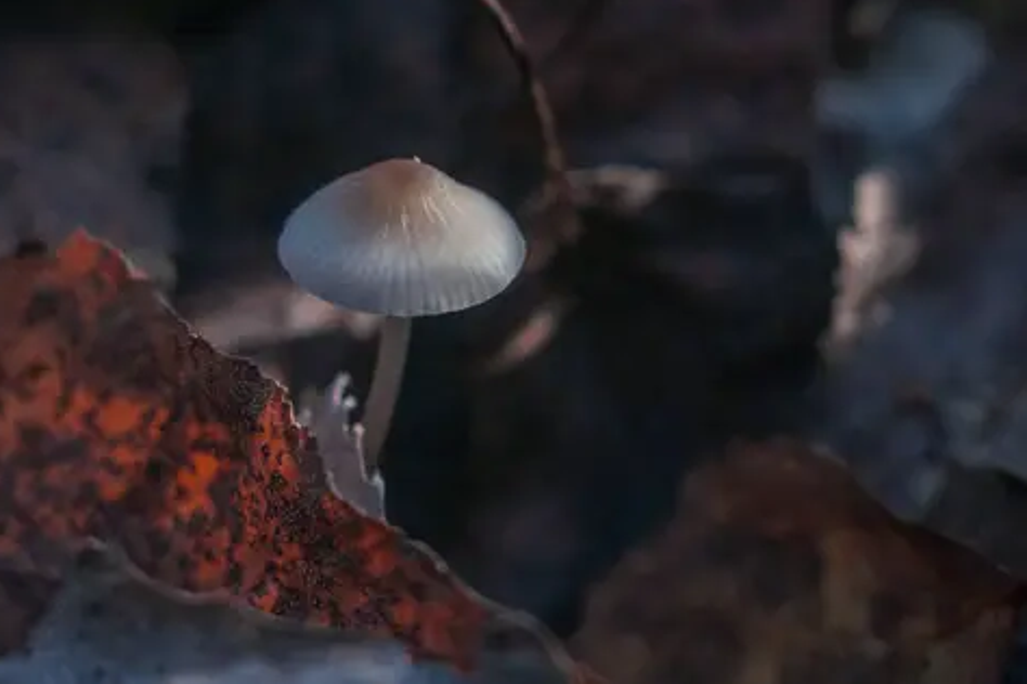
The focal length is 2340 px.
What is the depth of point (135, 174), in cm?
16.7
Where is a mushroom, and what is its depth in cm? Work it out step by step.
Position in the image: (399, 258)
Edges: (365, 457), (447, 176)
Size in the image = sqrt((447 - 365)**2 + (457 - 176)**2) = 293 px
True size ~ 1.7 cm
Distance = focal length * true size / size in the image = 2340 * 1.7 / 293 = 13.6 cm
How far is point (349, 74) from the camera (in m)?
0.177
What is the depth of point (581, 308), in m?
0.170
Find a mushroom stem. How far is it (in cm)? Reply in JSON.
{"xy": [384, 384], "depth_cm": 14.9}
